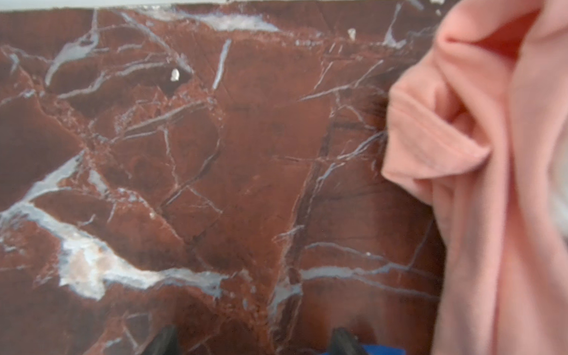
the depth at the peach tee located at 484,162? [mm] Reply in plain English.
The camera is 89 mm from the peach tee located at 484,162.
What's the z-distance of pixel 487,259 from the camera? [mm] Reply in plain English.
86 mm or so.
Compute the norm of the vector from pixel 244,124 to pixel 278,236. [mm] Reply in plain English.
About 46 mm.
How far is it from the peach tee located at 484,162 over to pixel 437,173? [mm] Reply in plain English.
About 13 mm apart.
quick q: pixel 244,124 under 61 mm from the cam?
No
